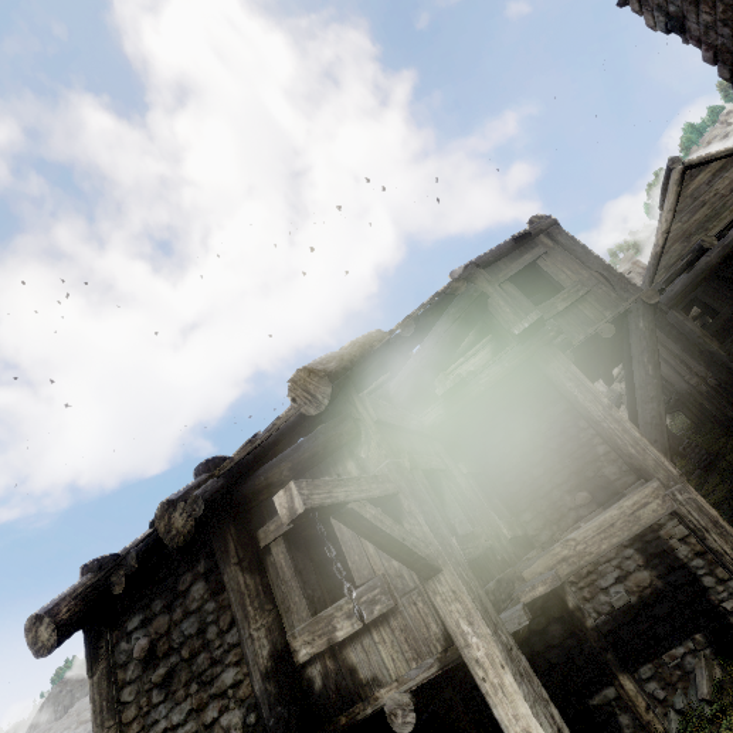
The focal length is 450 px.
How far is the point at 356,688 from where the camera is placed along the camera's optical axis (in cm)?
487

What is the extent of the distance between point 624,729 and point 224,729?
629 centimetres

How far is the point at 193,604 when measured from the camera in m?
6.01

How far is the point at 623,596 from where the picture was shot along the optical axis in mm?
7721

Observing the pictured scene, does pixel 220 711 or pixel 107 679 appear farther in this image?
pixel 107 679

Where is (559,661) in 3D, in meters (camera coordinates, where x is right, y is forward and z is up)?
(3.33, 8.00, -5.04)

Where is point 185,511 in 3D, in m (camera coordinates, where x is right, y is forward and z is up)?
(-2.09, 5.41, -1.66)

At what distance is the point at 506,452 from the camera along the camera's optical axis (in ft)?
30.2

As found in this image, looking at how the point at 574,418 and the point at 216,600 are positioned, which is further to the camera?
the point at 574,418

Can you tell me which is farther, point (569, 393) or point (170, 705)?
point (569, 393)

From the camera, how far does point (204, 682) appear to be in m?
5.62

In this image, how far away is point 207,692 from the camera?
5.56 meters

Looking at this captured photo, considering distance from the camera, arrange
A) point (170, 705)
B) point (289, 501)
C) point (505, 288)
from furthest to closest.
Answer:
point (505, 288) → point (170, 705) → point (289, 501)

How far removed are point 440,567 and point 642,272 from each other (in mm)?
39115

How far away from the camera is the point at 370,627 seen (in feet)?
16.3

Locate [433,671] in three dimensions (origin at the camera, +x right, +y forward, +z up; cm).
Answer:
(64, 442, -285)

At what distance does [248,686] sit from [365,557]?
1.96 meters

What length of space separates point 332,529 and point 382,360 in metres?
3.89

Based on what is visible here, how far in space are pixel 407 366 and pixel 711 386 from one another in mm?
14430

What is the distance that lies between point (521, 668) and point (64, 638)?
5.86m

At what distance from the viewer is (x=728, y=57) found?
935 cm

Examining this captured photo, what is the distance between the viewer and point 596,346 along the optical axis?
1008 cm

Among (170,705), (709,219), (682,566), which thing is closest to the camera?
(170,705)
